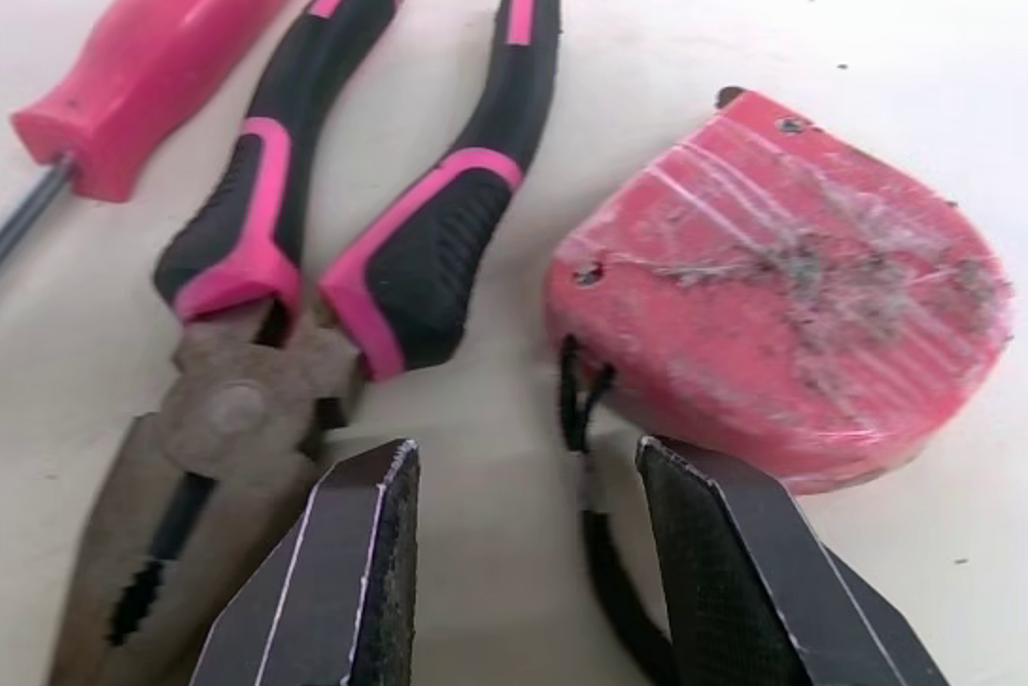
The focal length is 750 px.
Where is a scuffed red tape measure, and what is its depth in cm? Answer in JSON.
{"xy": [798, 310], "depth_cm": 10.3}
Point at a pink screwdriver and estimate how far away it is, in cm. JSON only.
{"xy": [172, 36], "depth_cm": 14.2}
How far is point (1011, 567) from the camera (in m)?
0.10
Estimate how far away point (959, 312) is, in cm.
10.0
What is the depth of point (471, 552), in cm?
10.3
